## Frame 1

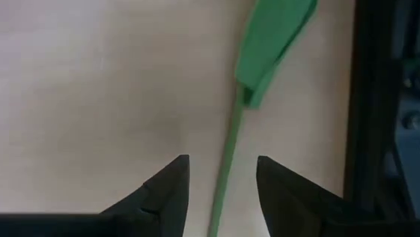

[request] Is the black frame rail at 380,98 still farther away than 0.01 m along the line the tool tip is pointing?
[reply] Yes.
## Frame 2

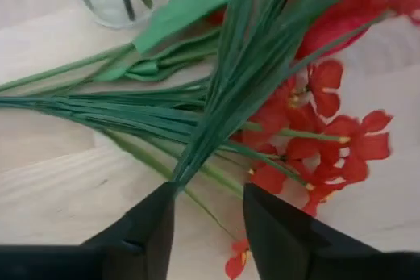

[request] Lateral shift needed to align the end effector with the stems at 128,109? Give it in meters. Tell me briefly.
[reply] 0.047 m left, more or less.
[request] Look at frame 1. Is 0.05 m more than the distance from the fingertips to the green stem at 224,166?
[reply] Yes.
